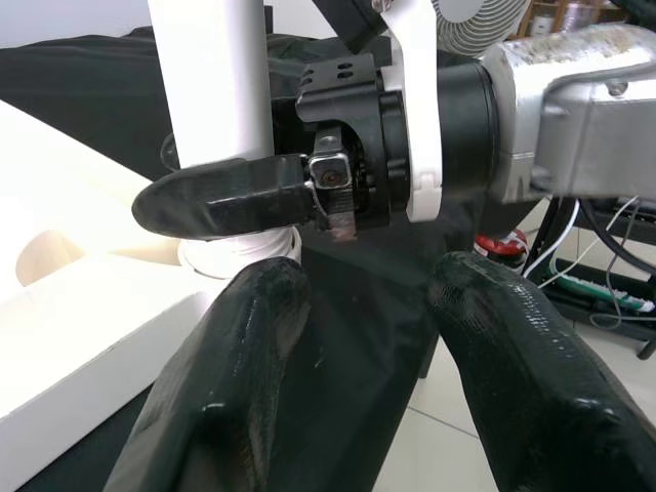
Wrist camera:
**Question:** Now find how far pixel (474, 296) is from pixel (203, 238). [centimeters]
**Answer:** 10.0

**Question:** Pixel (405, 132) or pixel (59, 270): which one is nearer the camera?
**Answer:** pixel (405, 132)

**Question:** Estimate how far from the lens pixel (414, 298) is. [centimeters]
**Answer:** 22.2

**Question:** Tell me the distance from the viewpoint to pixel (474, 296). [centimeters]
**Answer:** 7.9

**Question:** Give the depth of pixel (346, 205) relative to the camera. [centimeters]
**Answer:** 13.8

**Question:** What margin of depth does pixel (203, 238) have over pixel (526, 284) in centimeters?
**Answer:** 7.1

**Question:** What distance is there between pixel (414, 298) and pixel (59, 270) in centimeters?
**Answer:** 16.6

